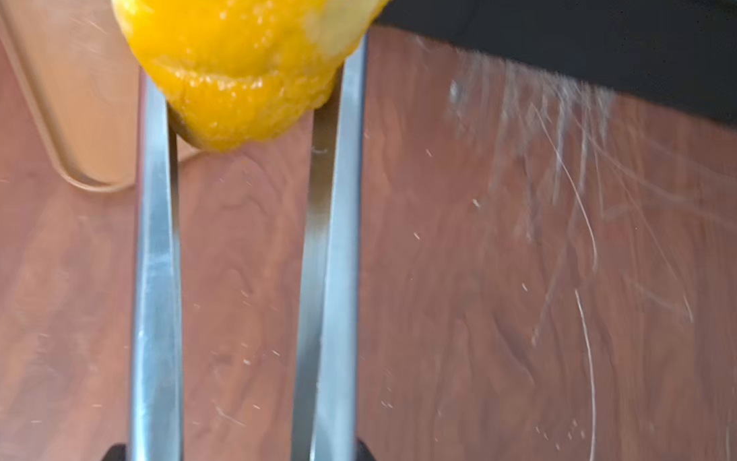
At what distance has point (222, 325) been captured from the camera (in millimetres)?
253

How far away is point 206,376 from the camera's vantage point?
0.242 m

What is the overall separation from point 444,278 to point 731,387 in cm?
16.6

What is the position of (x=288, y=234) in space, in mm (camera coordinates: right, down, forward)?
(-51, 2, 283)

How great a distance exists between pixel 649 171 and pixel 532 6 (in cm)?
13.5

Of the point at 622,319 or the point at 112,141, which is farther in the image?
the point at 622,319

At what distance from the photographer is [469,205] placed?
324mm

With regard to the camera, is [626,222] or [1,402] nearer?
[1,402]

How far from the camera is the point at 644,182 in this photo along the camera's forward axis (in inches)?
14.38

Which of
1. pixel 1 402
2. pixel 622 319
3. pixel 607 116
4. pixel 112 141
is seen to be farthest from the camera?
pixel 607 116

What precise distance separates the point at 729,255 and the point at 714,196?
3.8 centimetres

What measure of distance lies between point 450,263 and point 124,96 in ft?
0.783

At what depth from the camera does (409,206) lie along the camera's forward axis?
31.3 centimetres

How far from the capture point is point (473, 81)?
36.0 cm

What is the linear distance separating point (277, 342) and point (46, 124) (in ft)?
0.669

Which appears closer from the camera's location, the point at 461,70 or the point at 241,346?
the point at 241,346

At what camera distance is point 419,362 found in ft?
0.919

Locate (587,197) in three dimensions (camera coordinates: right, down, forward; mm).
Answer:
(136, -21, 350)

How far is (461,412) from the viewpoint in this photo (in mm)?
278

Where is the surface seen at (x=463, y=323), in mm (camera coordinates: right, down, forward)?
(51, 51, 296)

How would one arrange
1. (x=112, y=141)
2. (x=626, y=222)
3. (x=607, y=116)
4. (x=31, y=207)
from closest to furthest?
(x=31, y=207) < (x=112, y=141) < (x=626, y=222) < (x=607, y=116)

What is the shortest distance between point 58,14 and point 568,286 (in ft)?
1.280

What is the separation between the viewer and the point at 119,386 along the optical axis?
227 millimetres
